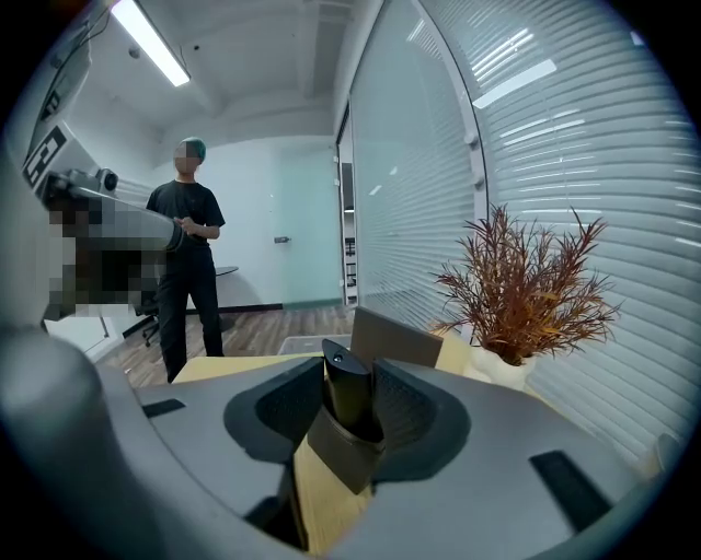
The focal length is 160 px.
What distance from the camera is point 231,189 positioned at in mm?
1894

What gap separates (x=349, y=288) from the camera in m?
2.57

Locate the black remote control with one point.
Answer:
[351, 392]

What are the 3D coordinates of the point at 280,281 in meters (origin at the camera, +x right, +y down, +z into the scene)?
(-1.042, 0.041, 2.327)

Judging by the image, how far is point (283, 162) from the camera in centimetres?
193.1

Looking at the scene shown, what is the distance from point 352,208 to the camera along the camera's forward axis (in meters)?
2.27

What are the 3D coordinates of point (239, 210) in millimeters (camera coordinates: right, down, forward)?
(-1595, -974, 1990)

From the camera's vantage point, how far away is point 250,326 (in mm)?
1905

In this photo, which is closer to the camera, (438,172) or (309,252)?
(438,172)

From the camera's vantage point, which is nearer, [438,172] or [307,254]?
[438,172]

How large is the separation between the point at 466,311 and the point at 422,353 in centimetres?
16.5

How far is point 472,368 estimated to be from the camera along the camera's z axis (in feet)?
0.69

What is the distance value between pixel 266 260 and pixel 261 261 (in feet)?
0.28

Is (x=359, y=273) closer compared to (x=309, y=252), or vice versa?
(x=359, y=273)

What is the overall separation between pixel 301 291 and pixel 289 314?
383mm

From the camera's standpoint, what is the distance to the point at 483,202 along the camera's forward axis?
11.06 inches

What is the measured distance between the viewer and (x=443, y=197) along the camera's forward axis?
1.351 feet

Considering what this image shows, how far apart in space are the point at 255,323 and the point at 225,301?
2.666 feet
